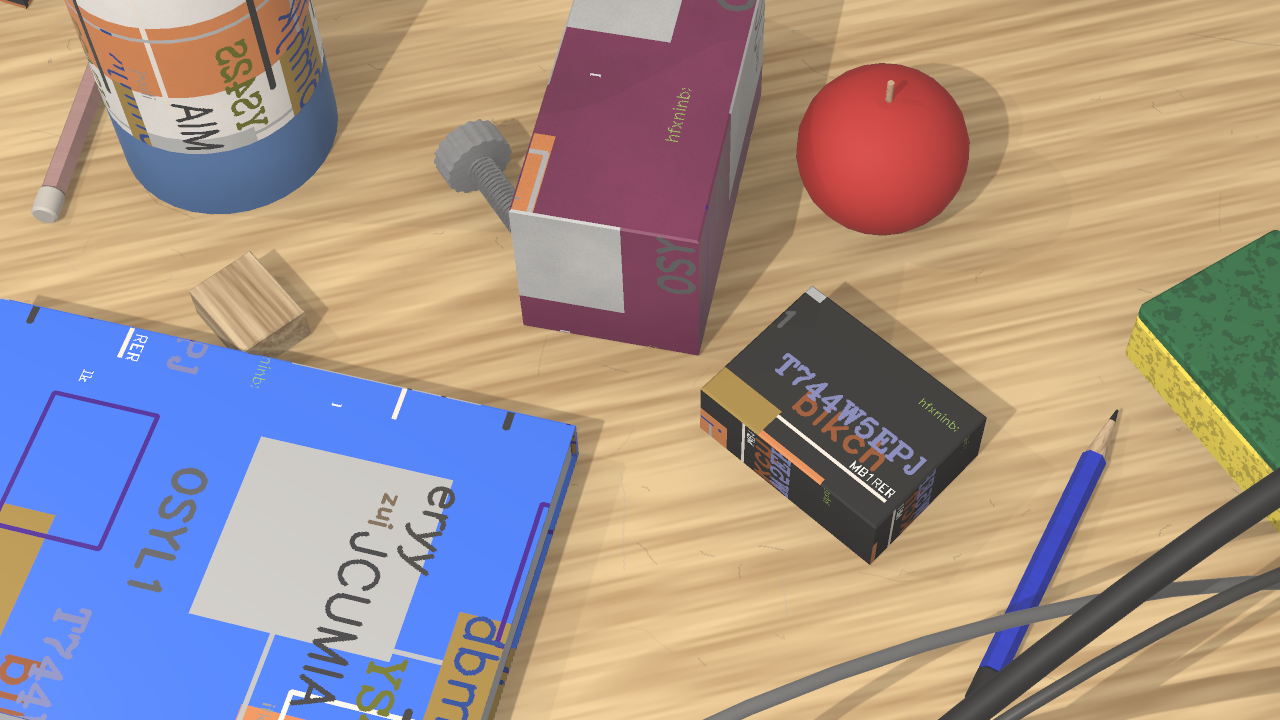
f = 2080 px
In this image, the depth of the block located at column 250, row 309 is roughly 79 cm.
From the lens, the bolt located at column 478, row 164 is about 82 cm away.
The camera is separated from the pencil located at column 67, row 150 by 84 cm.
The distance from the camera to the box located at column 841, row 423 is 74 cm.
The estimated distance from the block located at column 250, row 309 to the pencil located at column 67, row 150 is 12 cm.
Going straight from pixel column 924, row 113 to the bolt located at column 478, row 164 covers 18 cm.
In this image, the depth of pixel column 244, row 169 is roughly 81 cm.
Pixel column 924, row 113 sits 78 cm from the camera.
